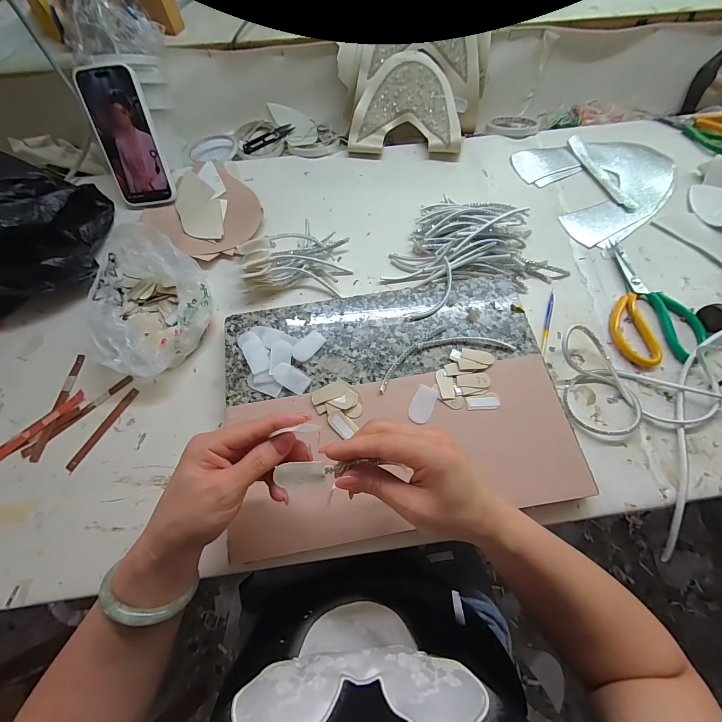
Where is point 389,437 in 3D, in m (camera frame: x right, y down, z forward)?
(0.020, 0.054, 0.226)

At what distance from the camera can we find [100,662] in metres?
0.237

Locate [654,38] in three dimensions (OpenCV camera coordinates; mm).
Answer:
(510, -561, 559)

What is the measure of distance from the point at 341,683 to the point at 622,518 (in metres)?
1.151

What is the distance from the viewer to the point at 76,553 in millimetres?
338

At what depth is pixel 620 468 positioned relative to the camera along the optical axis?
0.363 metres

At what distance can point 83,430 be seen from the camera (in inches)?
15.11

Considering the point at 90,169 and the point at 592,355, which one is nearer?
the point at 592,355

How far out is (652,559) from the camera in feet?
3.081

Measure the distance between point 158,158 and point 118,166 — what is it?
0.064 m

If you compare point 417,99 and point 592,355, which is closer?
point 592,355

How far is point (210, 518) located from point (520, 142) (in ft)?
2.302

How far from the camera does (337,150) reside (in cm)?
56.1

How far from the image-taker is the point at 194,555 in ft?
0.850

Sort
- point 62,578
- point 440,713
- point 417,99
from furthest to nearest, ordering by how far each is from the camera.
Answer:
1. point 417,99
2. point 62,578
3. point 440,713

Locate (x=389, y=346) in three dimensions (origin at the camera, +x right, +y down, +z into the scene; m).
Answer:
(0.036, -0.018, 0.394)

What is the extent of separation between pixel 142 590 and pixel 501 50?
854 millimetres

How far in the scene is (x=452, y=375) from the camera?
37.5 cm

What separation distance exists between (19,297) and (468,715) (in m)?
0.652

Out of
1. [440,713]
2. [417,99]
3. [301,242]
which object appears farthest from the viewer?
[417,99]

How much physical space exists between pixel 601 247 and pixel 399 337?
0.346 m

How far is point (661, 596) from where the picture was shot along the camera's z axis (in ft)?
3.010

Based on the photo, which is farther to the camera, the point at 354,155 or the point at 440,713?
the point at 354,155
